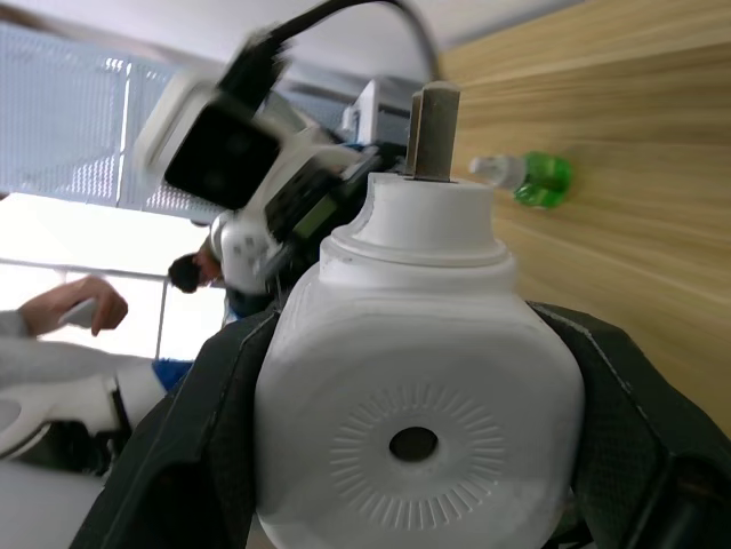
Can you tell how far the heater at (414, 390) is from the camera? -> 7.2 centimetres
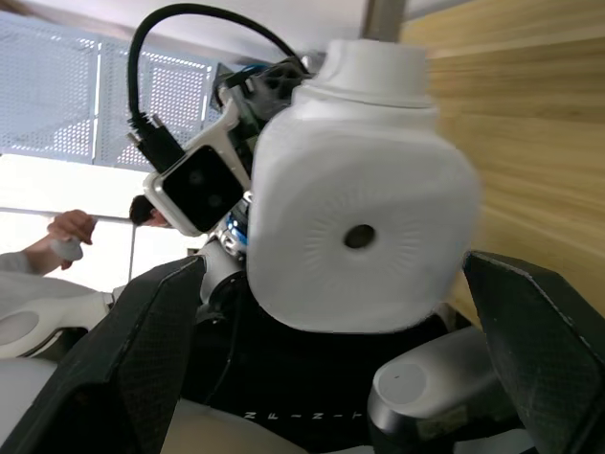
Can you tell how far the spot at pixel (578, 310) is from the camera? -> 6.4 centimetres
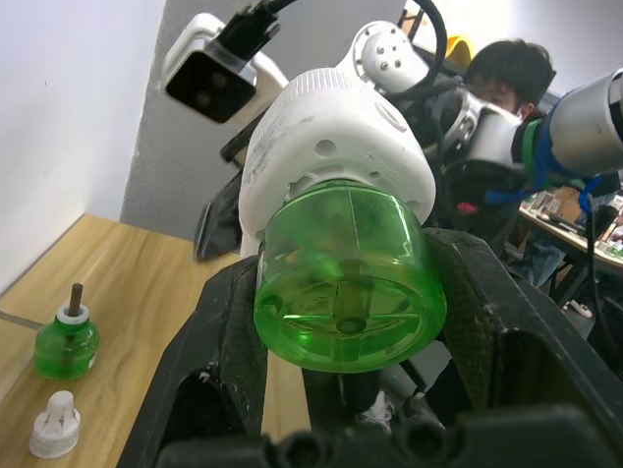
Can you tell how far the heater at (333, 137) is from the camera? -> 9.9 centimetres
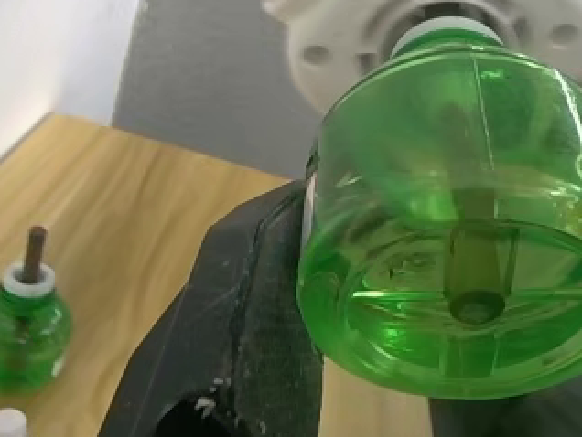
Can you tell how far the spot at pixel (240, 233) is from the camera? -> 8.7 centimetres
